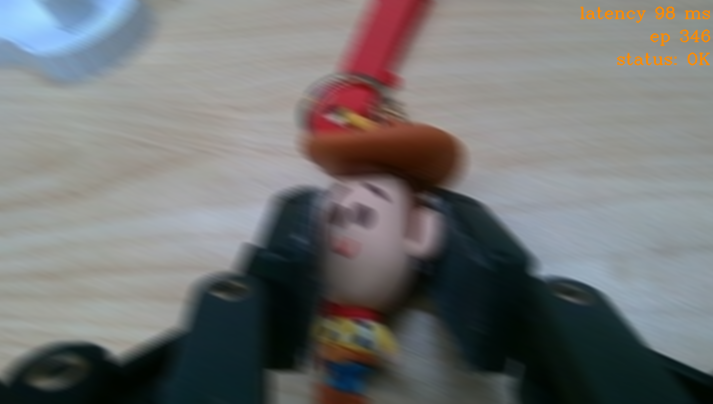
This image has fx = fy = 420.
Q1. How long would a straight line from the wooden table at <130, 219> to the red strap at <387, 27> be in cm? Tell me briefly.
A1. They're about 11.4 cm apart.

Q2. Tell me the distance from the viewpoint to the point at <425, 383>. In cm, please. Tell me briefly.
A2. Maybe 9.8 cm.

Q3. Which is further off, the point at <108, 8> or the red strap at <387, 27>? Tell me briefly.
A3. The point at <108, 8> lies farther out.

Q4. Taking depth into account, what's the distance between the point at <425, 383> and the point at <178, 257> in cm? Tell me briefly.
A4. About 8.1 cm apart.

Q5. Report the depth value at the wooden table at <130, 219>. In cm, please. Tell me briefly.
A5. The wooden table at <130, 219> sits about 13.8 cm away.

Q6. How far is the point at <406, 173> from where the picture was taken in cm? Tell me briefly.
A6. The point at <406, 173> sits about 9.2 cm away.

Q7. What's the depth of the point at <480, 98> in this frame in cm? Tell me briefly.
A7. Around 14.3 cm.

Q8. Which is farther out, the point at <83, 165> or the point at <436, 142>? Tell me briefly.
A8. The point at <83, 165> is deeper.

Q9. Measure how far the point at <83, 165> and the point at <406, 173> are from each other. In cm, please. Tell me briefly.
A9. Approximately 13.2 cm.

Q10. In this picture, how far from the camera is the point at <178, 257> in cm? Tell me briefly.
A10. 12.7 cm, roughly.

